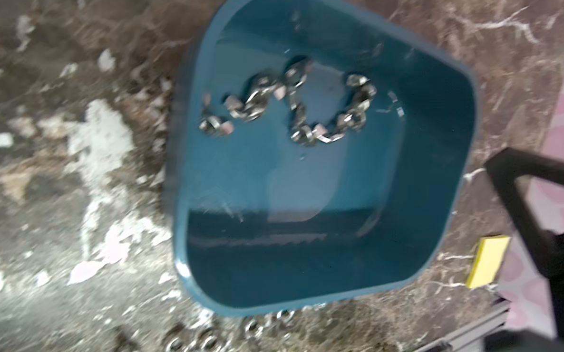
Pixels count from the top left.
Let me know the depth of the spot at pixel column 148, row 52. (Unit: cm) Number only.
17.9
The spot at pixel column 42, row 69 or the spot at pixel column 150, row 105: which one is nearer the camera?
spot at pixel column 42, row 69
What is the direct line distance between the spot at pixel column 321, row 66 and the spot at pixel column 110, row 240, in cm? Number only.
18.7
